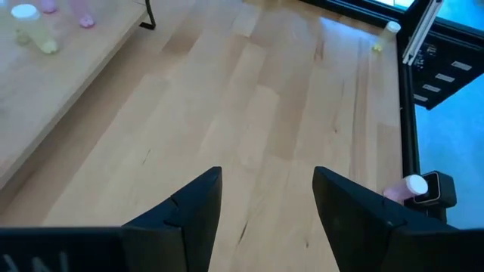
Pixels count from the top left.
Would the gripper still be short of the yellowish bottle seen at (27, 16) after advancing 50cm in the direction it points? no
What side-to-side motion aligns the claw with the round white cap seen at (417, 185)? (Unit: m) right: 0.225m
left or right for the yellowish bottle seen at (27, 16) left
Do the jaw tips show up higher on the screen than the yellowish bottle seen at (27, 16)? no
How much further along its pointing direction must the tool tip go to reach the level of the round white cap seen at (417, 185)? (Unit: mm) around 192mm
